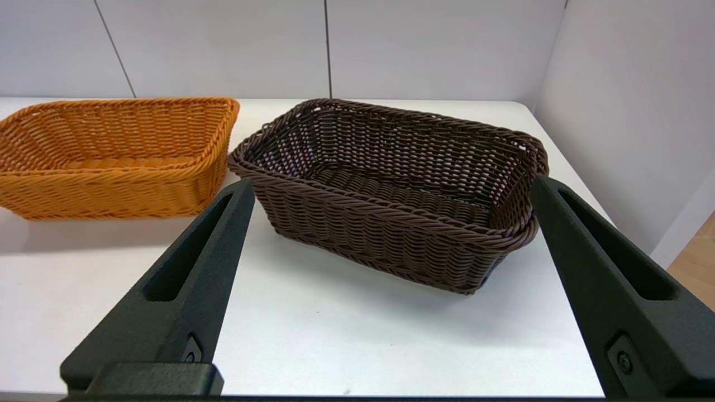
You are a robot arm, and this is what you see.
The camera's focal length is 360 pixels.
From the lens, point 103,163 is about 48.4 cm away.
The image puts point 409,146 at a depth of 40.8 cm.
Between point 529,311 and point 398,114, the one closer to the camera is point 529,311.
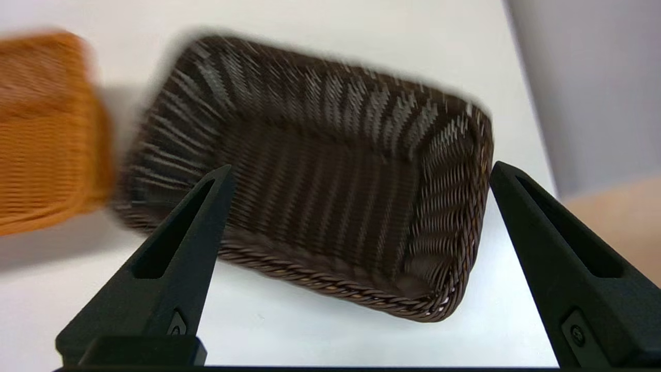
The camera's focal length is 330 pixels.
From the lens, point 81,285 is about 32.7 cm away.
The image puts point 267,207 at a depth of 34.3 cm.
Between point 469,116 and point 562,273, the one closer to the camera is point 562,273.
